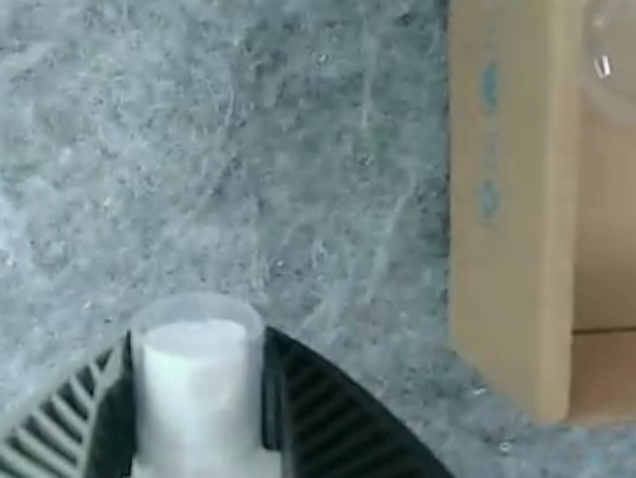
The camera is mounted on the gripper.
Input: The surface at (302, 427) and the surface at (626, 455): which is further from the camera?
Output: the surface at (626, 455)
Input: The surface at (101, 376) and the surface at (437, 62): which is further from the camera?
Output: the surface at (437, 62)
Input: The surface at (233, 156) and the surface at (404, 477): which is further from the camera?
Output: the surface at (233, 156)
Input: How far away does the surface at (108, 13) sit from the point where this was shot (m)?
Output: 0.165 meters
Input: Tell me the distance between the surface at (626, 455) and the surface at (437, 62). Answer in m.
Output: 0.103 meters
